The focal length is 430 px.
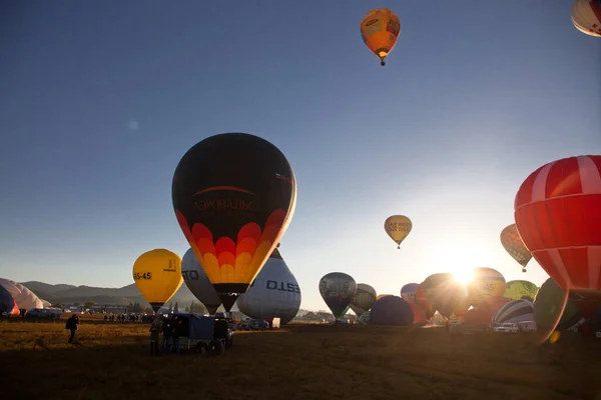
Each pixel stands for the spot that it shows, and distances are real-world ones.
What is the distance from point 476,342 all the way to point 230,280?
14.8m

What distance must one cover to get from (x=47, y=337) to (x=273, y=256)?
1074 inches

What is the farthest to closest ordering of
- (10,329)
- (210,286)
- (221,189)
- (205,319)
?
(210,286), (10,329), (221,189), (205,319)

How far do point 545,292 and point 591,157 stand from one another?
362 inches

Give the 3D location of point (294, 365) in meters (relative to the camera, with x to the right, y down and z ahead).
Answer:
(-0.19, 5.72, 14.73)

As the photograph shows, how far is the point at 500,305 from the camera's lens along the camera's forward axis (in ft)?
163

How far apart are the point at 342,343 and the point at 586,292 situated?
511 inches

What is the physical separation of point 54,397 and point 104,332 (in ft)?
64.6

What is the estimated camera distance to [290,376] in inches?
492

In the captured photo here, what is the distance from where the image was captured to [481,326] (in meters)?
44.1

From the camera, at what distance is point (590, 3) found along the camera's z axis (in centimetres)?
2688

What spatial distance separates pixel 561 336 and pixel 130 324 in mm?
36935

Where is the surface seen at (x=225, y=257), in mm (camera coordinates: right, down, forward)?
(-3833, 2958, 21938)

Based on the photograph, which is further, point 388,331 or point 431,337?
point 388,331

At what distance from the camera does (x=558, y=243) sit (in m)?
22.6

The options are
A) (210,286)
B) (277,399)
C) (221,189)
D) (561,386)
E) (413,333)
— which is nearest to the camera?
(277,399)

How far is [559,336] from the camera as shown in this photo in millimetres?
24547

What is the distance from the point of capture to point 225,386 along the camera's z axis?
10.8 metres

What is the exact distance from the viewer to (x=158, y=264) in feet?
139

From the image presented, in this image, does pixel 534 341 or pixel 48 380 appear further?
pixel 534 341

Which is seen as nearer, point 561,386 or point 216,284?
point 561,386

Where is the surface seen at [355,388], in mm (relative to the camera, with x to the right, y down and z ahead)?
(1410, 4877, 11031)

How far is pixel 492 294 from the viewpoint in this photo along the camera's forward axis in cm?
6172
